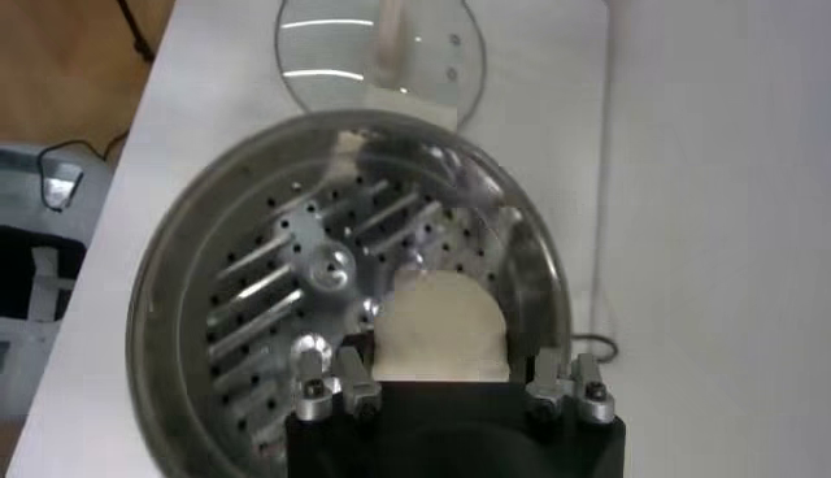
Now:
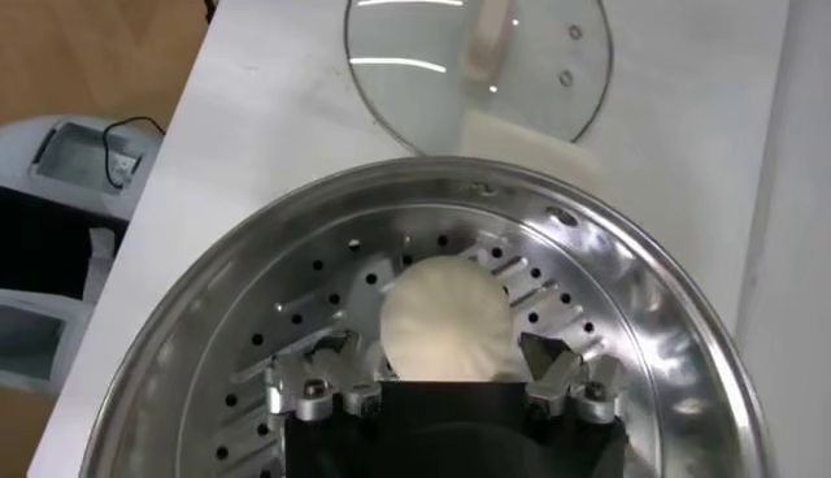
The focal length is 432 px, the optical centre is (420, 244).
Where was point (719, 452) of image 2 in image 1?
[542, 285]
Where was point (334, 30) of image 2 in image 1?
[266, 46]
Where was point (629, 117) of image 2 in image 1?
[504, 103]
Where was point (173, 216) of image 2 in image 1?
[141, 200]
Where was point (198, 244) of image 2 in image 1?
hidden
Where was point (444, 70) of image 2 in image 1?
[362, 78]
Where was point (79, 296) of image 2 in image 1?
[24, 316]
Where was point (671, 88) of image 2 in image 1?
[534, 80]
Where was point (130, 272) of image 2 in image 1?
[107, 249]
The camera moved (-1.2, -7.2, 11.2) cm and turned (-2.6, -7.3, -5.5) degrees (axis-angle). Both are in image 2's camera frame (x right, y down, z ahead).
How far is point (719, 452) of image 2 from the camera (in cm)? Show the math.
In image 1: (542, 285)
Lens distortion: small
Without the rotation = (542, 285) rotated by (2.6, 7.3, 5.5) degrees = (599, 281)
Shift in y = 281 - 452 = -171 px
Pixels from centre = 281 - 244 = 37 px
Depth = (focal length · move down - pixels from centre · move ahead) / shift = (432 · (-7.2) - 37 · 11.2) / (-171) = (-3110.4 - 414.4) / (-171) = -3524.8 / (-171) = 20.6 cm
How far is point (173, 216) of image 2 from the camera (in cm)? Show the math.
In image 1: (141, 200)
Lens distortion: small
Without the rotation = (141, 200) rotated by (2.6, 7.3, 5.5) degrees = (218, 161)
Shift in y = 161 - 216 = -55 px
Pixels from centre = 161 - 244 = -83 px
Depth = (focal length · move down - pixels from centre · move ahead) / shift = (432 · (-7.2) - (-83) · 11.2) / (-55) = (-3110.4 - (-929.6)) / (-55) = -2180.8 / (-55) = 39.7 cm
